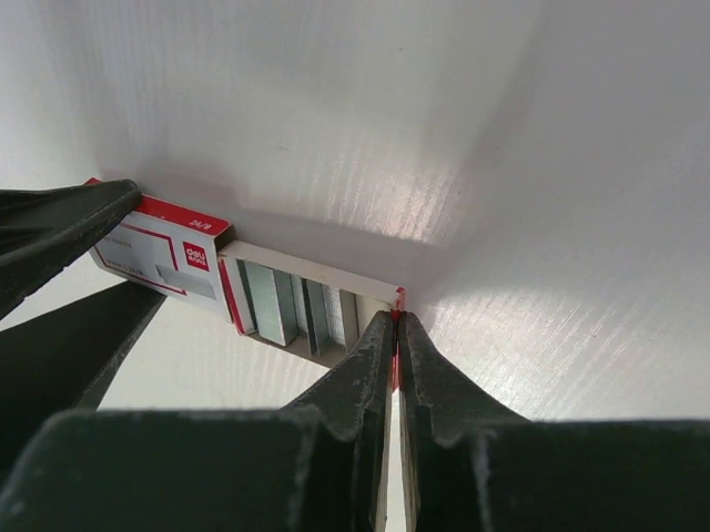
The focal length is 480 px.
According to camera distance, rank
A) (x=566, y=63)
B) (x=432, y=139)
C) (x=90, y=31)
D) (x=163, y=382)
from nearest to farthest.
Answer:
1. (x=566, y=63)
2. (x=432, y=139)
3. (x=90, y=31)
4. (x=163, y=382)

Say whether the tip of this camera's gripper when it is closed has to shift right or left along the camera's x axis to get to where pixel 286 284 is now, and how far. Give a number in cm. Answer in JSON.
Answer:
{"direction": "left", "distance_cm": 3.5}

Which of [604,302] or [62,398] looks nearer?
[604,302]

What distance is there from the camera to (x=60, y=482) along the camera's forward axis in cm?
3.3

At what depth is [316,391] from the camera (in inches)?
3.39

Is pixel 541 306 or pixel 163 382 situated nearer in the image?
pixel 541 306

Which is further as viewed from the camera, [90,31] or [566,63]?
[90,31]

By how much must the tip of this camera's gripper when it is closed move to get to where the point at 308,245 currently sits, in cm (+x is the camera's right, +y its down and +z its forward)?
(-2.8, -2.4, 1.3)

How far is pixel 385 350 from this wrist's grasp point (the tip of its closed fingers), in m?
0.040

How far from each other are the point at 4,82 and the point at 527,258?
0.198 meters

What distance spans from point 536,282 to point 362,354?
58 mm

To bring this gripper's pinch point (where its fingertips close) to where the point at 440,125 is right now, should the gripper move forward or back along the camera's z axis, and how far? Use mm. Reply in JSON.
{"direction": "back", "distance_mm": 30}

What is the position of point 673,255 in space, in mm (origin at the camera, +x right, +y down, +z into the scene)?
(78, -3, 109)

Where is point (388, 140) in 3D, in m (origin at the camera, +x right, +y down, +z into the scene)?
(0.009, -0.034, 0.128)

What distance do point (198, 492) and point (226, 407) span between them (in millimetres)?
243

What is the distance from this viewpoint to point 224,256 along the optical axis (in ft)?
0.543

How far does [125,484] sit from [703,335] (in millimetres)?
135

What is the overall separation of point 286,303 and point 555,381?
9.2 centimetres

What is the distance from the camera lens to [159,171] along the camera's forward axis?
0.176 metres

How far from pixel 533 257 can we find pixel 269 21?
0.094 m

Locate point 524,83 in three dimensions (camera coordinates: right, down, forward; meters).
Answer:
(0.038, -0.041, 0.105)

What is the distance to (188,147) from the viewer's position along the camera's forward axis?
0.164m

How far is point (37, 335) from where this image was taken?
0.182 m

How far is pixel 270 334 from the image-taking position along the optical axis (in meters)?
0.176

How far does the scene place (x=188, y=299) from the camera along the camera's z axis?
0.188 metres

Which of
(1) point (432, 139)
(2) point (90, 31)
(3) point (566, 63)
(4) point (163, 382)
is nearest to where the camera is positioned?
(3) point (566, 63)

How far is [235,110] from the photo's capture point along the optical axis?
146mm
